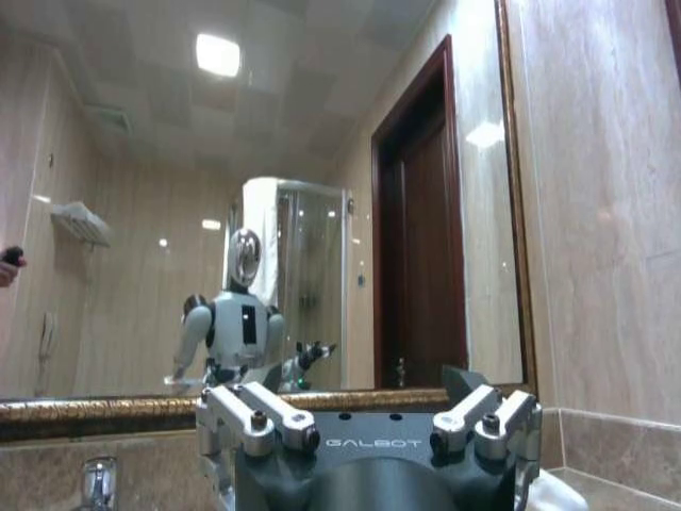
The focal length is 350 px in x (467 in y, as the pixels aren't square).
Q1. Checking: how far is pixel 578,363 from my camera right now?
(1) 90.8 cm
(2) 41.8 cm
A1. (1)

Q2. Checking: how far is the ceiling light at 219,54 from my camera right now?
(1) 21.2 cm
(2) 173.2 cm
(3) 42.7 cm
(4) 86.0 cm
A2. (4)

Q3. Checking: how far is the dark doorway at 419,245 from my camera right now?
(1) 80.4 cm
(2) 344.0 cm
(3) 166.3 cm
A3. (3)

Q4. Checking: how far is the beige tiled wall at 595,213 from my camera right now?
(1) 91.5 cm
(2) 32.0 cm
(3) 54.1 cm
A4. (1)

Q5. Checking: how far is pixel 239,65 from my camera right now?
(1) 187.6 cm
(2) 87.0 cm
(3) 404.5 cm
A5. (2)

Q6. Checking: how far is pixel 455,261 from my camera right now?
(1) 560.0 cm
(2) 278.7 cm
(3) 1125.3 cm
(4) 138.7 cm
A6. (4)

